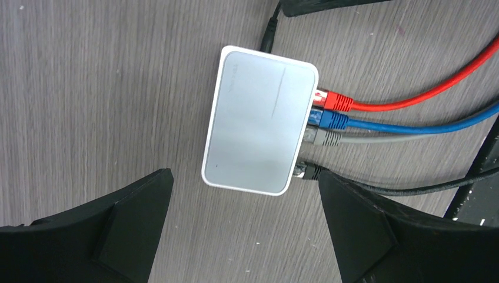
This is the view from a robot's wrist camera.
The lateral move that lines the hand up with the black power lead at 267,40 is 16 millimeters right.
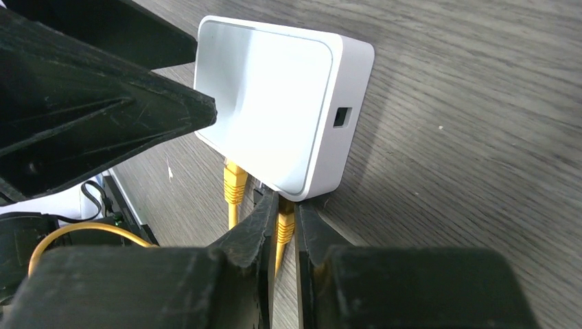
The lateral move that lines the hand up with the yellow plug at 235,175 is 30 millimeters left.
